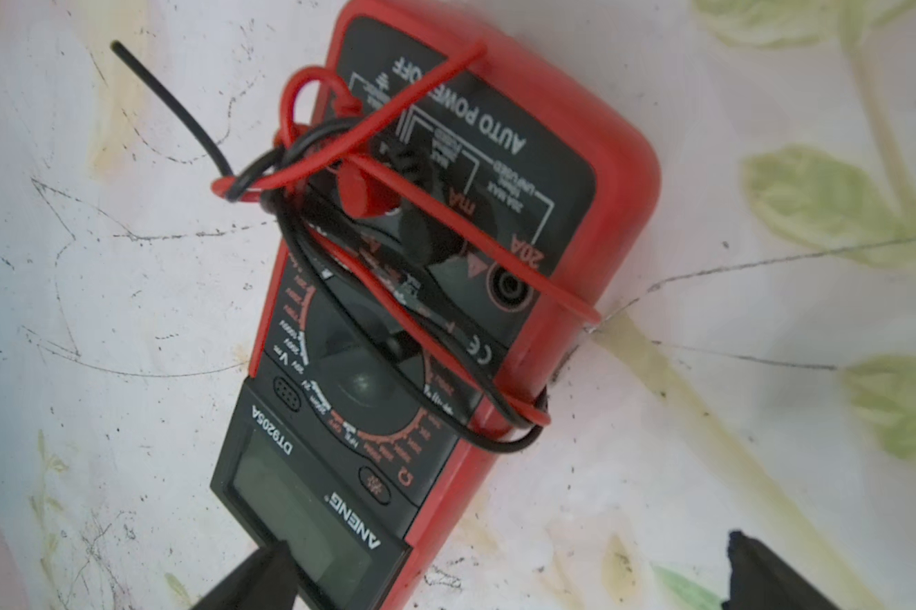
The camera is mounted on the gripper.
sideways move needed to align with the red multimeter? Left: 2 inches
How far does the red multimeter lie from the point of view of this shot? 6 inches
